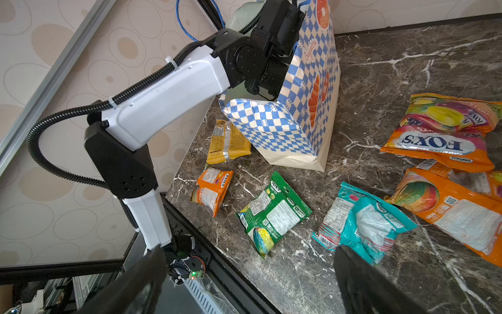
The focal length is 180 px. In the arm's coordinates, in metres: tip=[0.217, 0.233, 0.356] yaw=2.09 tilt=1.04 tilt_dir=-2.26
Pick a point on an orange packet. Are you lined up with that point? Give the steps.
Orange packet: pixel (448, 214)
Spot straight below the gripper: (338, 253)
Gap right in the picture ≈ 0.171 m
Gap up in the picture ≈ 0.052 m
Picture right, in the arm's axes = (cos(yaw), sin(yaw)) = (cos(2.09), sin(2.09)) = (-0.496, 0.868)
Picture up, in the arm's axes = (-sin(yaw), cos(yaw)) = (-0.868, -0.496)
Move = gap right × picture right + gap up × picture up = 0.171 × (-0.496, 0.868) + 0.052 × (-0.868, -0.496) = (-0.130, 0.123) m
New position = tip + move = (0.217, 0.233) + (-0.130, 0.123) = (0.087, 0.356) m
Distance to move = √((-0.130)² + 0.123²) = 0.179 m
Lined up (within 0.02 m)? 0.179 ≥ 0.02, so no
